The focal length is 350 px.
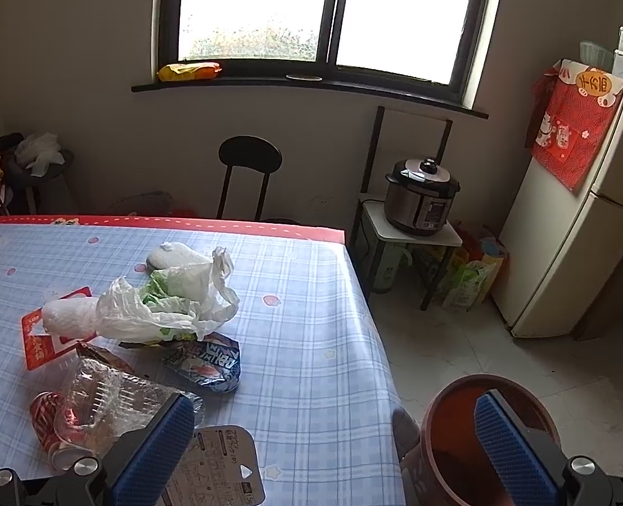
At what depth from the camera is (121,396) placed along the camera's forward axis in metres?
0.324

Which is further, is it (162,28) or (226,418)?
(162,28)

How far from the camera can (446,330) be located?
154.9cm

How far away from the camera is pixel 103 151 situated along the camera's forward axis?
1.334 metres

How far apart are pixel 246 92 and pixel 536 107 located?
1330 mm

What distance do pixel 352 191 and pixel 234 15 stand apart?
1017 millimetres

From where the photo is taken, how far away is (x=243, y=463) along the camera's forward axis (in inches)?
11.75

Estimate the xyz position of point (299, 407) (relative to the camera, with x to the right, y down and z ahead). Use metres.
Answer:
(-0.017, 0.200, 0.419)

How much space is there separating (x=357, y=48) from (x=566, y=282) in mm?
1444

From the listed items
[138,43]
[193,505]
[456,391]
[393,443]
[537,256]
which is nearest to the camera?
[193,505]

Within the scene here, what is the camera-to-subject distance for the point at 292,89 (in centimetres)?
132.9

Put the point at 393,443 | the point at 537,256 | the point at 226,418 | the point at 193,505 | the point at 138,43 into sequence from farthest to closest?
the point at 537,256 → the point at 138,43 → the point at 226,418 → the point at 393,443 → the point at 193,505

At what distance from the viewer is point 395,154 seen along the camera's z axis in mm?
1554

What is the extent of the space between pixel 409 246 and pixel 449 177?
0.434 meters

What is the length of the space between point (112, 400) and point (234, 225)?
1.623ft

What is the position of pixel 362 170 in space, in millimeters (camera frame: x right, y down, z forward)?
(238, -392, 1592)

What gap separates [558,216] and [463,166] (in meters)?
0.549

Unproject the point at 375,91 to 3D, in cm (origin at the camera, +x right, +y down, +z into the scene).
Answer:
(26.4, -70.0, 135.8)

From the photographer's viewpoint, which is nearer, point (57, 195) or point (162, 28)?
point (162, 28)

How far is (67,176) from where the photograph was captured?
135.2cm

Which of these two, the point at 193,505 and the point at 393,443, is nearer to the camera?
the point at 193,505

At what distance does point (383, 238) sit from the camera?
1.346m

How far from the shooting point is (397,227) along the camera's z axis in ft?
4.572
